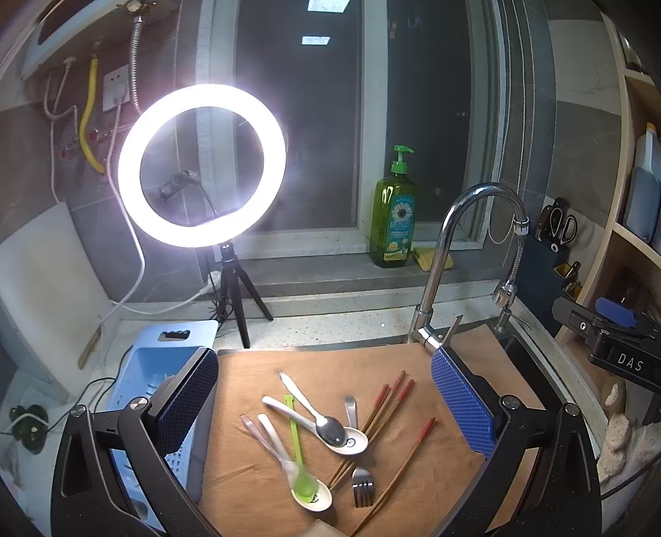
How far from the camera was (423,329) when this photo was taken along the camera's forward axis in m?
0.450

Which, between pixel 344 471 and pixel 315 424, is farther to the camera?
pixel 315 424

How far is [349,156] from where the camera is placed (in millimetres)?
564

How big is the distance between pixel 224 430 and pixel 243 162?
0.530 m

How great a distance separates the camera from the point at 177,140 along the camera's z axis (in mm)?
362

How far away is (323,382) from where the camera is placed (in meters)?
0.386

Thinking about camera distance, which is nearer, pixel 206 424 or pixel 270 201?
pixel 206 424

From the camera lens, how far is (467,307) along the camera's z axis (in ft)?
1.988

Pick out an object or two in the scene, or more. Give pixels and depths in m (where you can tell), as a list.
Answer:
- metal fork (363, 487): 0.232 m
- green soap bottle (392, 215): 0.528 m
- metal spoon (330, 429): 0.301 m
- brown cloth (289, 508)
- tripod (229, 267): 0.446 m
- green spoon (305, 483): 0.235 m

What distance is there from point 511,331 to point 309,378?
0.518 meters

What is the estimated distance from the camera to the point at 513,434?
47mm

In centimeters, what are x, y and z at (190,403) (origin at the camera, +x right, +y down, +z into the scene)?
(-5.2, 4.9, 7.9)

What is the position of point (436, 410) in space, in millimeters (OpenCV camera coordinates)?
(171, 209, 327)

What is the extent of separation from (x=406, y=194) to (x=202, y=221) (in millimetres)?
404

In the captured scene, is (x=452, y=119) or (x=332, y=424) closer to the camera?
(x=332, y=424)

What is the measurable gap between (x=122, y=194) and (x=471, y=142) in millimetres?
830

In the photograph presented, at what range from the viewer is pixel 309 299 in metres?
0.566

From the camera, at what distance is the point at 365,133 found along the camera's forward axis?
516mm
